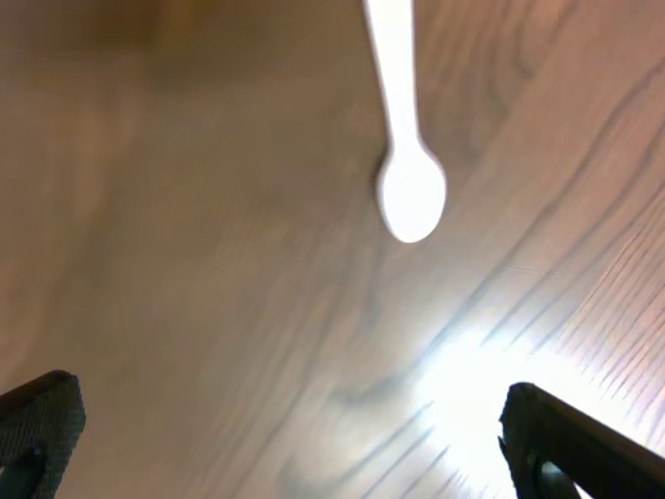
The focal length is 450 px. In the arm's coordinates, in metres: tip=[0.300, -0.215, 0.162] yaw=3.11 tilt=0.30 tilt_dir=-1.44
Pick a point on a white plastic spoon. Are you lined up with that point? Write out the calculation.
White plastic spoon: at (410, 186)
Going straight down, the gripper lands at: (303, 268)
Offset right in the picture: about 0.059 m
Offset up in the picture: about 0.049 m
Picture right, in the arm's axes = (cos(yaw), sin(yaw)) = (cos(3.11), sin(3.11)) = (-1.000, 0.032)
Picture up, in the arm's axes = (-sin(yaw), cos(yaw)) = (-0.032, -1.000)
Move = offset right * picture right + offset up * picture up = 0.059 * (-1.000, 0.032) + 0.049 * (-0.032, -1.000) = (-0.061, -0.047) m
Target = tip + move = (0.300, -0.215) + (-0.061, -0.047) = (0.239, -0.262) m
Length of the move = sqrt((-0.061)^2 + (-0.047)^2) = 0.077 m
Lined up (within 0.02 m)? 0.077 >= 0.02, so no
